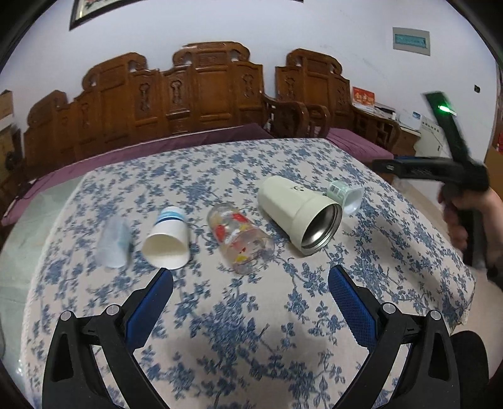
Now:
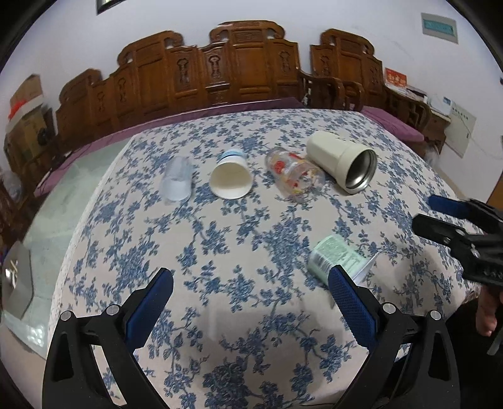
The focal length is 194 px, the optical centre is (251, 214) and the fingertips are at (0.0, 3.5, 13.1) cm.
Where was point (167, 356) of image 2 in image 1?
out of view
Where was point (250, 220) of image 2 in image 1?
[188, 299]
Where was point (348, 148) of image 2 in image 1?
[305, 203]
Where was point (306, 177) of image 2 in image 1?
[253, 243]
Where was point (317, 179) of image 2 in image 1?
[268, 240]
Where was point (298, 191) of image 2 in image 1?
[246, 257]
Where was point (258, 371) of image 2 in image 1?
out of view
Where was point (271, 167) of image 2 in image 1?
[213, 230]
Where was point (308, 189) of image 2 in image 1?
[258, 254]
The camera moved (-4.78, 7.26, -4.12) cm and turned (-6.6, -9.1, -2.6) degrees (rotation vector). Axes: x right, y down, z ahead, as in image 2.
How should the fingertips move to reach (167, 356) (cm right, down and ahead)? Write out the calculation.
Match in image 1: out of view, so can't triangulate
Depth ≈ 15.9 cm
Right of the camera ≈ -9.6 cm
Down from the camera ≈ 16.1 cm
Offset = (right, down, depth) − fingertips = (-9.6, 16.1, 15.9) − (0.0, 3.5, 13.1) = (-9.6, 12.6, 2.8) cm
Between the fingers? no
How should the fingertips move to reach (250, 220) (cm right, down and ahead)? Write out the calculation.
Match in image 1: (188, 299)
Lens distortion: too large to triangulate
Depth ≈ 29.3 cm
Right of the camera = (x − centre x) × depth / focal length = (250 − 251) × 29.3 / 194 = -0.2 cm
Down from the camera = (y − centre y) × depth / focal length = (220 − 214) × 29.3 / 194 = 0.9 cm
Offset = (right, down, depth) − fingertips = (-0.2, 0.9, 29.3) − (0.0, 3.5, 13.1) = (-0.2, -2.6, 16.2) cm
Between the fingers? no
